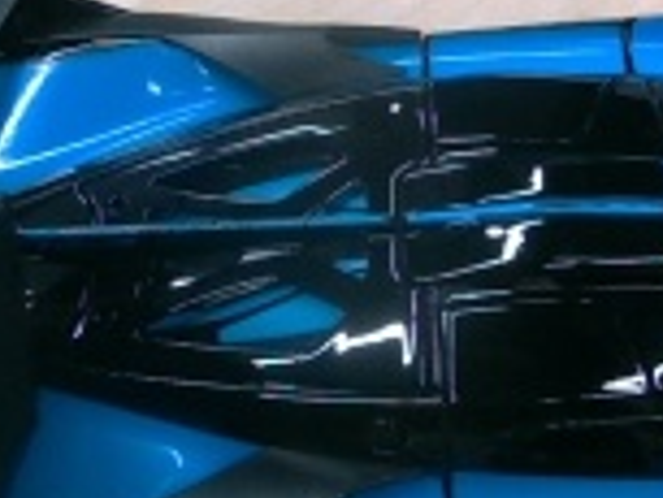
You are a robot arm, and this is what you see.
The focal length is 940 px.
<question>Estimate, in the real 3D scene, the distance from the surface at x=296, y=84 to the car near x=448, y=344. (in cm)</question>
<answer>3.5 centimetres</answer>
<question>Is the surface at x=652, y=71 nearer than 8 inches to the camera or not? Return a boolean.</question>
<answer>true</answer>
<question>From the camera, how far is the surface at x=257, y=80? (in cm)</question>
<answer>10.8 centimetres</answer>
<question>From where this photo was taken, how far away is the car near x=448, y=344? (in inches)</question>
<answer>3.6 inches</answer>
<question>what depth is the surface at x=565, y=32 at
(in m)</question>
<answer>0.105 metres</answer>
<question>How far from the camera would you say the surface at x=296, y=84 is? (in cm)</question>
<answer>10.7 centimetres</answer>
